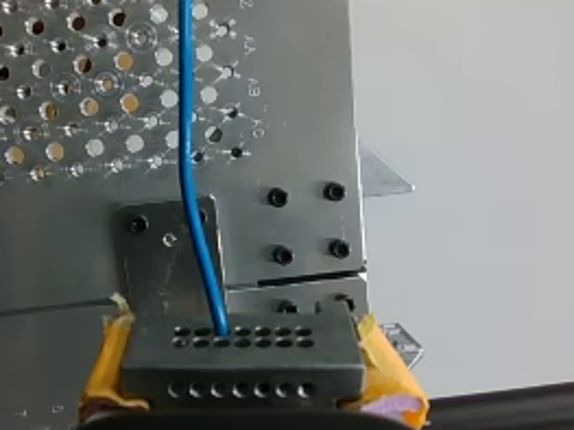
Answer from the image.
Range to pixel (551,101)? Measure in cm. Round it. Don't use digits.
Thirty-eight centimetres
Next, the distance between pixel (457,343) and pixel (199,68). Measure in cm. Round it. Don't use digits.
Twenty-two centimetres
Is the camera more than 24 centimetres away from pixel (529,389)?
Yes
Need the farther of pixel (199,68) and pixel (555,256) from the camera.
Pixel (555,256)
